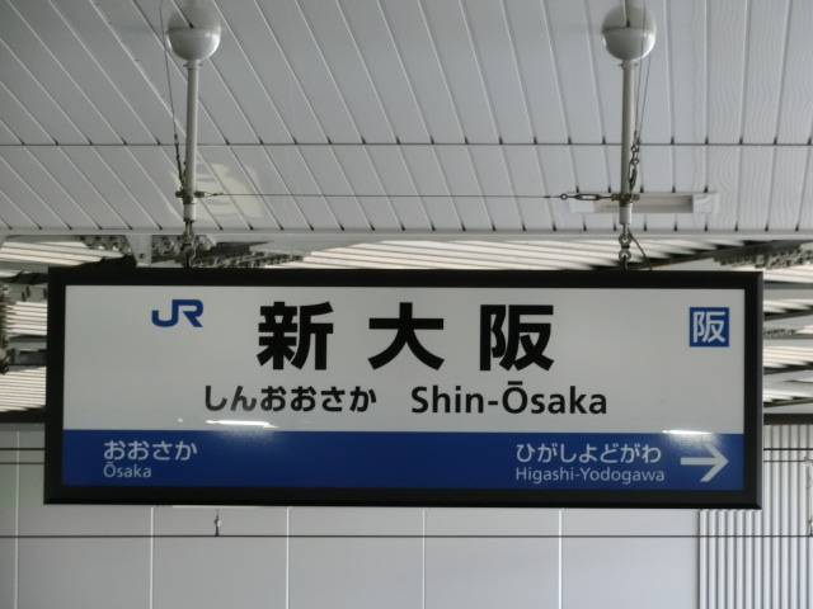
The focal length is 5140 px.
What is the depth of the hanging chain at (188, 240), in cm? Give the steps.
Opposite edges: (188, 218), (187, 267)
Real size ≈ 12.5 cm
Size in pixels = √((188 - 187)² + (267 - 218)²) = 49 px
Distance = focal length × real size / size in pixels = 5140 × 12.5 / 49 = 1311.2 cm
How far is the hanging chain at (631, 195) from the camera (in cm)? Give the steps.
Opposite edges: (633, 137), (630, 260)
Real size ≈ 31.5 cm
Size in pixels = √((633 - 630)² + (260 - 137)²) = 123 px
Distance = focal length × real size / size in pixels = 5140 × 31.5 / 123 = 1316.3 cm
